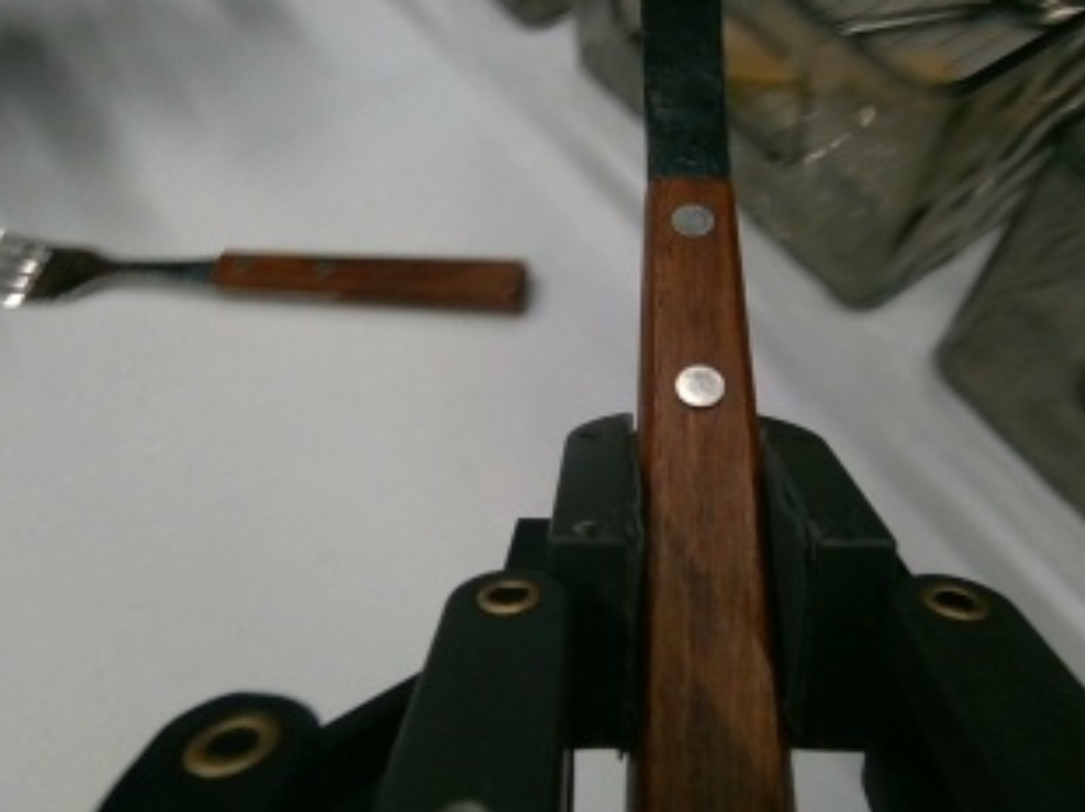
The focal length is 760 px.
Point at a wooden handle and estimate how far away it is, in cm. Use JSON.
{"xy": [460, 285], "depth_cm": 22.2}
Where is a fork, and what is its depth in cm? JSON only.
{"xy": [1, 264], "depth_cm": 24.9}
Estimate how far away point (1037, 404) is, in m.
0.177
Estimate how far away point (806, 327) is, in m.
0.216
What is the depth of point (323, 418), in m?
0.214
